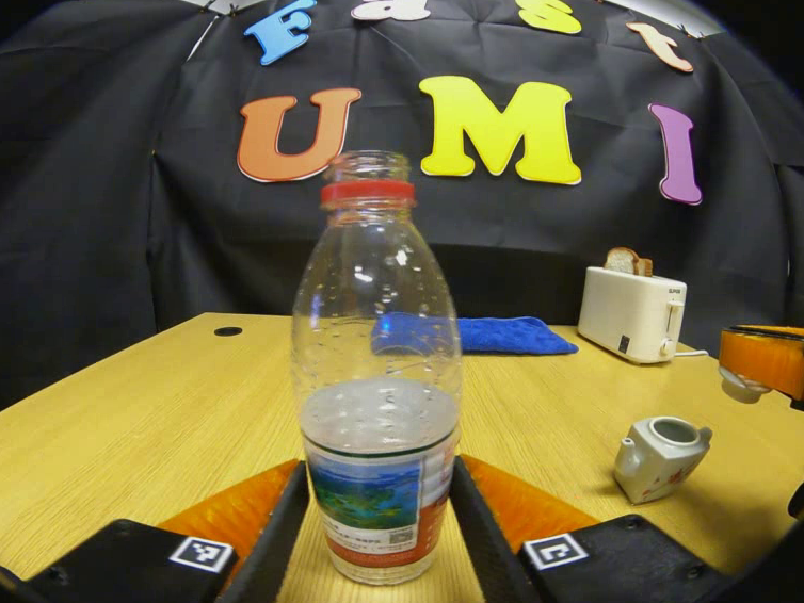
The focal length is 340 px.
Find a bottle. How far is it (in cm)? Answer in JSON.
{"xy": [373, 315], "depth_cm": 10.0}
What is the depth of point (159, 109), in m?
0.57
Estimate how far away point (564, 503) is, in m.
0.10
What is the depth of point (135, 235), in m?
0.65
